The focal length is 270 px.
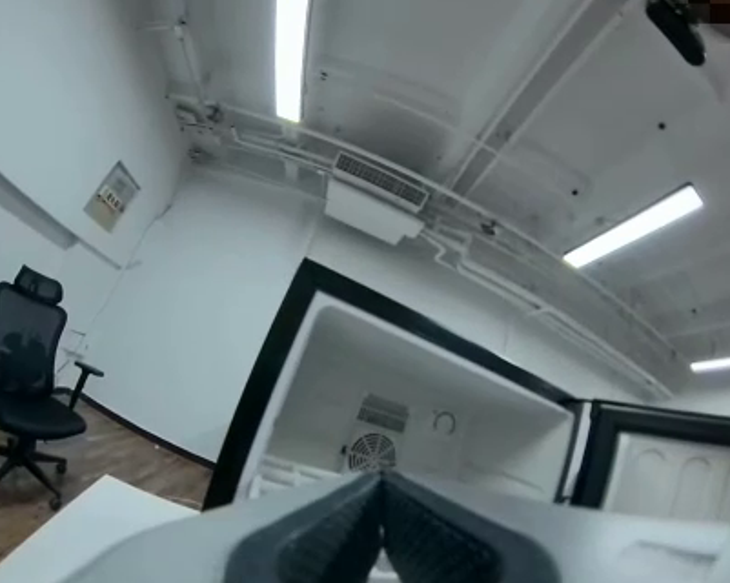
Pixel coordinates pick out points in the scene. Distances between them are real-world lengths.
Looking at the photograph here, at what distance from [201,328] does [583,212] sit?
405.1 cm

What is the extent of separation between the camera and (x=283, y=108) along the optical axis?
1.84 m

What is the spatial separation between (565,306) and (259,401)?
392.2cm

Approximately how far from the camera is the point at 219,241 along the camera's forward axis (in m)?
2.77

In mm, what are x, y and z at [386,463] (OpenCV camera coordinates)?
(36, 276, 386)

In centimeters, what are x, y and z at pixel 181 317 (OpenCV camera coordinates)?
(-185.4, 21.2, 246.9)

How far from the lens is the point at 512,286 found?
107.92 inches

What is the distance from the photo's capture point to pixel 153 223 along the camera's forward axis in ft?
8.82

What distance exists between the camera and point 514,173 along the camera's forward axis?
2.45 m

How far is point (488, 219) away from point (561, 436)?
7.529ft

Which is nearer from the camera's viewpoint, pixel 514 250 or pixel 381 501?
pixel 381 501

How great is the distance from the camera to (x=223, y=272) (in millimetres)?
2682

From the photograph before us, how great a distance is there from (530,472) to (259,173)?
3475 millimetres

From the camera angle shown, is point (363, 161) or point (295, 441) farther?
point (363, 161)

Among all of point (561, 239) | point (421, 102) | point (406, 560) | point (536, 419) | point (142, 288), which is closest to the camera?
point (406, 560)

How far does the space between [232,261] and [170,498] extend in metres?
2.25

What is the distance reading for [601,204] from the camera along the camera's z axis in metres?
2.23

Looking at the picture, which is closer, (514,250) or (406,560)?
(406,560)

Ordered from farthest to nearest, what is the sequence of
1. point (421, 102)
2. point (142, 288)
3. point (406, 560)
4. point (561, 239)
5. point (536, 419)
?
1. point (561, 239)
2. point (142, 288)
3. point (421, 102)
4. point (536, 419)
5. point (406, 560)

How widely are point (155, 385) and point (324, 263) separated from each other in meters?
2.15

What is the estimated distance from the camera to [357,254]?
300.3cm

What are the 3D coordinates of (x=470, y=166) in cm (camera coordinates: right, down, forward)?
(95.6, -117.0, 240.3)

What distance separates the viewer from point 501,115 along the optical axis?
1789mm
